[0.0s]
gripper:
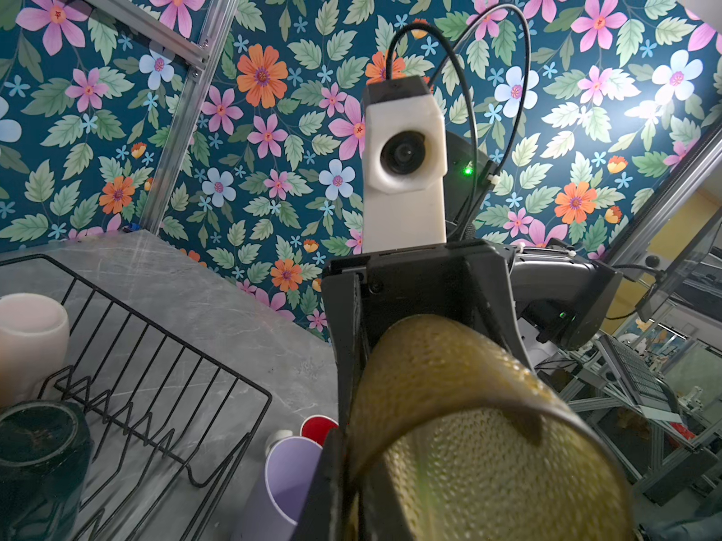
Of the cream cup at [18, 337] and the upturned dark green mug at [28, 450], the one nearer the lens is the upturned dark green mug.
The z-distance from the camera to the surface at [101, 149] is 565 mm.
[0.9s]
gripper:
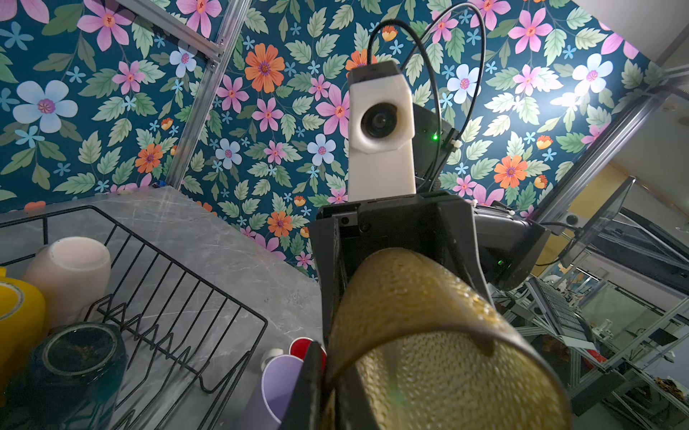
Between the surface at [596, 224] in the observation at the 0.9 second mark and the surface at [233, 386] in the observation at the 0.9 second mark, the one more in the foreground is the surface at [233, 386] in the observation at the 0.9 second mark.
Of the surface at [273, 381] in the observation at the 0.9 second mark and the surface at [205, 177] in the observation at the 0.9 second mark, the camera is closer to the surface at [273, 381] in the observation at the 0.9 second mark.
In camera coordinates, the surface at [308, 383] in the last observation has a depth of 70 mm.
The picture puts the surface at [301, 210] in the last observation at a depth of 792 mm.
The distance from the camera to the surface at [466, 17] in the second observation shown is 604 mm.
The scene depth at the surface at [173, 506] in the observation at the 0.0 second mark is 332 mm.
